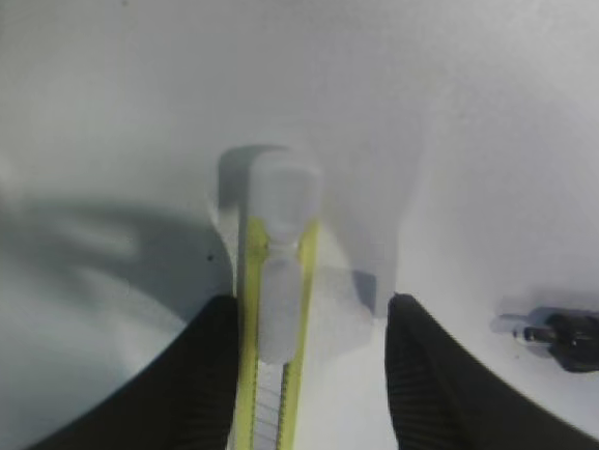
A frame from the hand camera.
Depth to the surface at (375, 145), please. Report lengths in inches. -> 4.4 in
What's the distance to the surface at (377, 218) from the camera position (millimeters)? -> 119 mm
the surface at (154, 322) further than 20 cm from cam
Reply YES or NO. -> NO
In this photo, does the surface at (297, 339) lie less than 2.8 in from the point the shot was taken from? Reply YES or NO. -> NO
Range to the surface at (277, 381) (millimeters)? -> 133 mm
